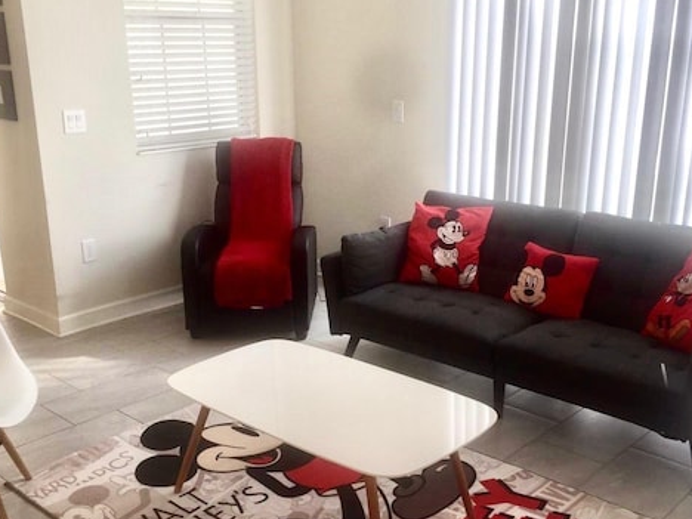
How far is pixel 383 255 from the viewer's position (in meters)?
3.83

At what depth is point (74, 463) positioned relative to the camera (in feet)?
9.59

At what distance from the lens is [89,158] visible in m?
4.22

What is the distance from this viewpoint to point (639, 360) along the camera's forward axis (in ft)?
9.62

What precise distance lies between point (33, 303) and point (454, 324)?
2481 millimetres

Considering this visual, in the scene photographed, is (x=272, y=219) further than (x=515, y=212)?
Yes

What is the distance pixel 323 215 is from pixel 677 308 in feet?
8.53

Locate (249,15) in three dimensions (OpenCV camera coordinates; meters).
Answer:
(-0.59, -1.48, 4.85)

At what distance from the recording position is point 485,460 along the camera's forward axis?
9.74 ft

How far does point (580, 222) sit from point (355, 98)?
175 cm

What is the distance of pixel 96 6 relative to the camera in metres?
4.13

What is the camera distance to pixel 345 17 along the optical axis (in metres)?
4.69

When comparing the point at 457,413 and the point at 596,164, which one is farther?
the point at 596,164

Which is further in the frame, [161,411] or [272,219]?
[272,219]

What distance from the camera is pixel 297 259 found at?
13.5 feet

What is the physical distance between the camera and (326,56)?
15.9 feet

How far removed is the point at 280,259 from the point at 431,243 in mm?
886

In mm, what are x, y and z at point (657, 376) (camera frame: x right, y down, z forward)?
(1102, 414, 2798)

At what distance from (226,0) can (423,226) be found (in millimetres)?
1951

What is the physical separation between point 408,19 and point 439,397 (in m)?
2.53

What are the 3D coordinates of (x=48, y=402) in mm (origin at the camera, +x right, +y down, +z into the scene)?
(-1311, 631, 3444)

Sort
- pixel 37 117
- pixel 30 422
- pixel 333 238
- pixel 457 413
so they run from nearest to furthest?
1. pixel 457 413
2. pixel 30 422
3. pixel 37 117
4. pixel 333 238

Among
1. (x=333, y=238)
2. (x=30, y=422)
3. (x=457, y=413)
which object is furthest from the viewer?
(x=333, y=238)
